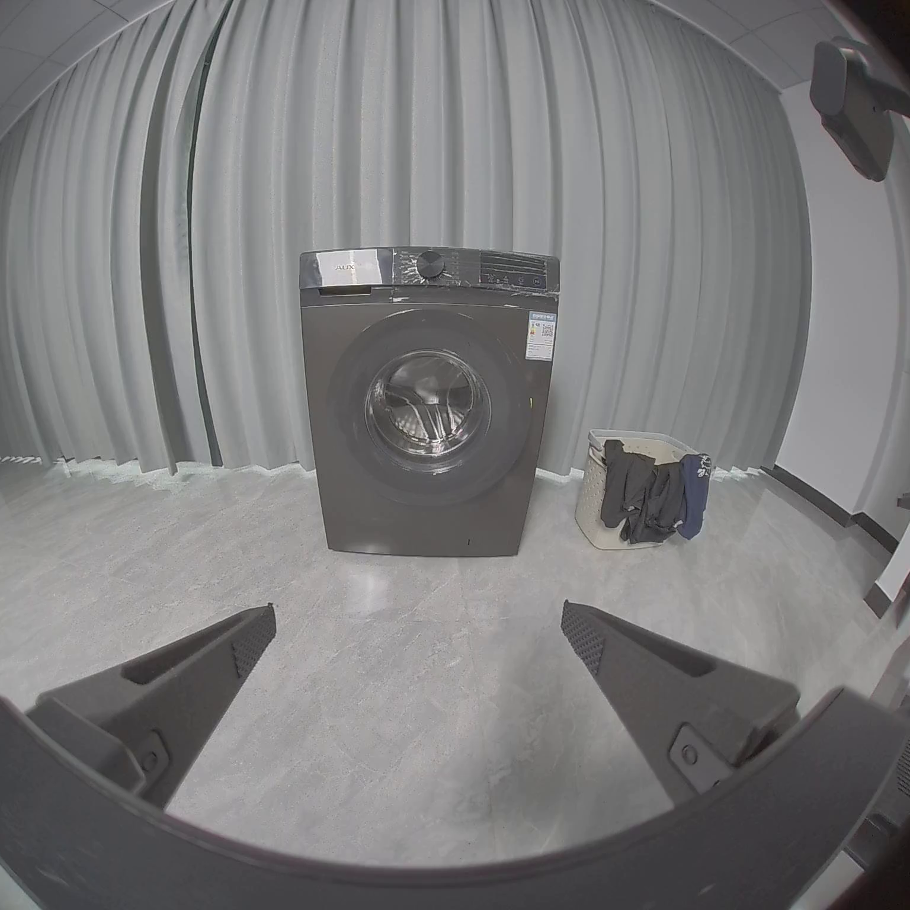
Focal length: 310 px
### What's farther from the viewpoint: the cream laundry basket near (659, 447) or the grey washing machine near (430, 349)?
The cream laundry basket is the farther one.

